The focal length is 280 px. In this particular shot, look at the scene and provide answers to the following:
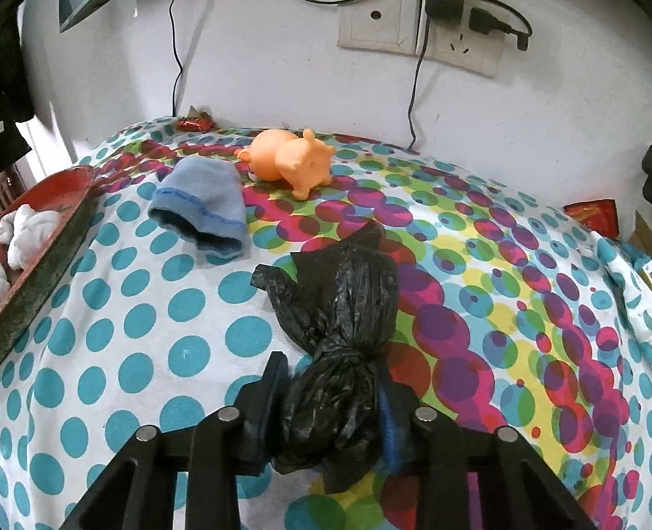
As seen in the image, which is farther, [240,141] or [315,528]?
[240,141]

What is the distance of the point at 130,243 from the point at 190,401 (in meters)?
0.148

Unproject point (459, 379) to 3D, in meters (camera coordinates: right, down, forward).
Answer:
(0.066, 0.055, 0.119)

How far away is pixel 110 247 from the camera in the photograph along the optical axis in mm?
176

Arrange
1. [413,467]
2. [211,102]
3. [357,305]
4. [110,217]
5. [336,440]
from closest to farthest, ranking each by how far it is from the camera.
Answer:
[413,467] < [336,440] < [357,305] < [110,217] < [211,102]

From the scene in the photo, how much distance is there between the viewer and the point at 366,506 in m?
0.079

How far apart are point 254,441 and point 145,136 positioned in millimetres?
435

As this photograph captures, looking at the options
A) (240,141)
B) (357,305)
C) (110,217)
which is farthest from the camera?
(240,141)

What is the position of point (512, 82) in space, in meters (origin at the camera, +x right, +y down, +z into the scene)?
(0.185, -0.190, 0.190)

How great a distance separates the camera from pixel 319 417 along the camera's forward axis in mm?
79

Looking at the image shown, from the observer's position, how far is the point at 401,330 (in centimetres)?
13.9

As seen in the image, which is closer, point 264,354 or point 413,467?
point 413,467

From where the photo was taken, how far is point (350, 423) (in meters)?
0.081

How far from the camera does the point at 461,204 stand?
225mm

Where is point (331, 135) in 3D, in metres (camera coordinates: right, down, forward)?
(0.006, -0.157, 0.313)

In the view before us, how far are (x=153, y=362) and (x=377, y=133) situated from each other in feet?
1.023

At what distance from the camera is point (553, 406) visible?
10.1 centimetres

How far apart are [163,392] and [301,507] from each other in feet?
0.277

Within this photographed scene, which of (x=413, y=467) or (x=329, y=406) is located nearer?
(x=413, y=467)

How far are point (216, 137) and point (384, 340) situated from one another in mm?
345

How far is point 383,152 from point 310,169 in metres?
0.122

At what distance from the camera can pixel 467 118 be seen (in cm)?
24.2

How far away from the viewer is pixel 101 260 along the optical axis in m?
0.163
